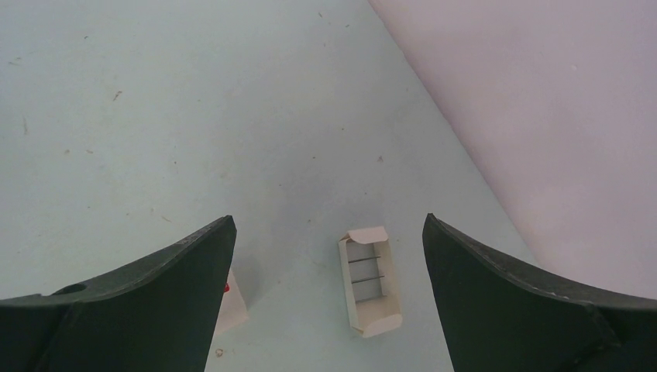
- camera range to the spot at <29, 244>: 145 mm
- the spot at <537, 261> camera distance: 316 mm
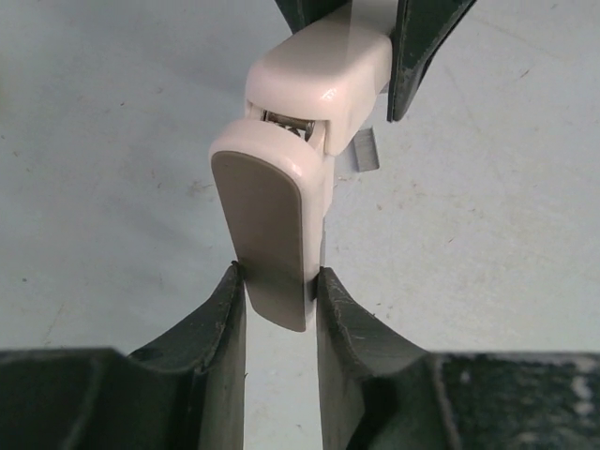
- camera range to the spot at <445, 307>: 240 mm
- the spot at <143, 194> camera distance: 255 mm
